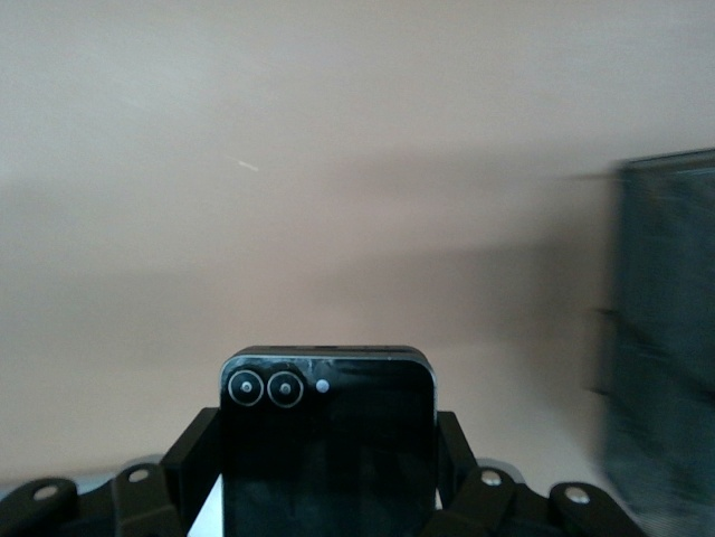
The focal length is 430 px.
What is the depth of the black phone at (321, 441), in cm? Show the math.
Physical size ≈ 7.0 cm
Edge pixels: (222, 441), (436, 441)
Size in the image = 436 - 222 = 214 px
Distance from the camera = focal length · physical size / size in the image = 430 · 7.0 / 214 = 14.1 cm
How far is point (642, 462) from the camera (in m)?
0.373
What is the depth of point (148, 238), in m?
0.368
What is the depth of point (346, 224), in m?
0.369
